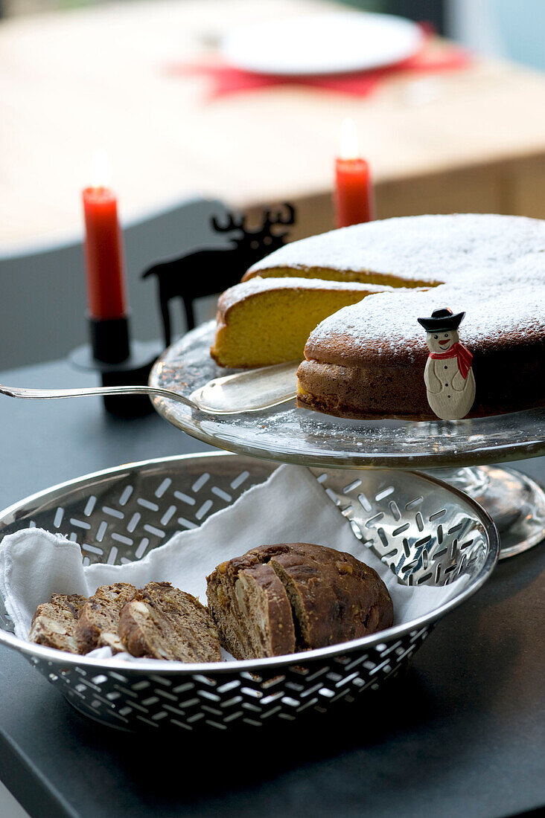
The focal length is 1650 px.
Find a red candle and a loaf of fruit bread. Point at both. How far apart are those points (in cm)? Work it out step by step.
Red candle: at (104, 254), depth: about 122.1 cm
Loaf of fruit bread: at (295, 599), depth: about 86.2 cm
Difference across the image: about 25.4 cm
Depth difference = 122.1 - 86.2 = 35.9 cm
Straight-line distance = sqrt(difference across the image^2 + depth difference^2) = sqrt(25.4^2 + 35.9^2) = 44.0 cm
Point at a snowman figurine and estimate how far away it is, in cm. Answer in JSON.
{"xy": [447, 366], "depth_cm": 94.4}
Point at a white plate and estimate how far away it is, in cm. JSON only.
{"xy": [322, 43], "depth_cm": 206.8}
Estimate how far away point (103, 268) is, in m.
1.222
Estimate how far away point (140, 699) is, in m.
0.823
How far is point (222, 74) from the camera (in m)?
2.096
